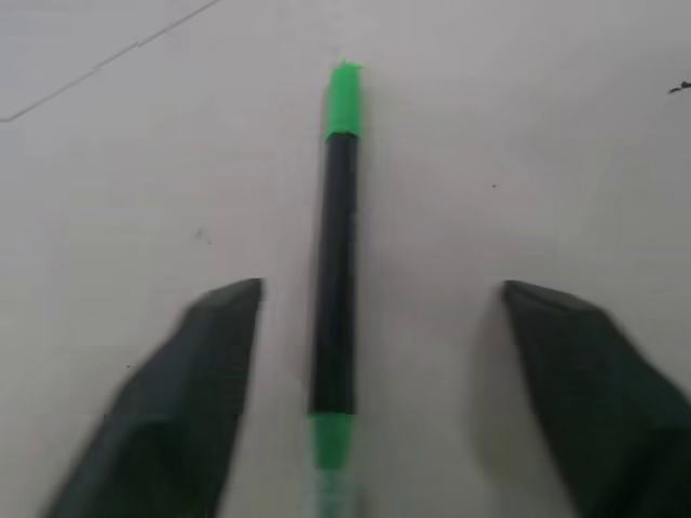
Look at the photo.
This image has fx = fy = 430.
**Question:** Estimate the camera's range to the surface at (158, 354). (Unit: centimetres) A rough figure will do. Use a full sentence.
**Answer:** The surface at (158, 354) is at a depth of 7 cm.

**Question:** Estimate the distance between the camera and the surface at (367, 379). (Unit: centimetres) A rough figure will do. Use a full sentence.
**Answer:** The camera depth at the surface at (367, 379) is 10 cm.

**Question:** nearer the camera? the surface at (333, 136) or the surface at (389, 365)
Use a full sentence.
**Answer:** Looking at the surface at (333, 136) and the surface at (389, 365), what sits nearer the lens is the surface at (389, 365).

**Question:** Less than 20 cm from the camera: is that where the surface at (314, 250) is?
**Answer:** Yes.

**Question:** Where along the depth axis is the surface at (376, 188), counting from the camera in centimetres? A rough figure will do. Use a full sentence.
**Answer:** From where the picture was taken, the surface at (376, 188) is about 13 cm away.

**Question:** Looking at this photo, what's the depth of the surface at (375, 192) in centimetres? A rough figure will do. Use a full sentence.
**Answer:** The surface at (375, 192) sits 13 cm from the camera.

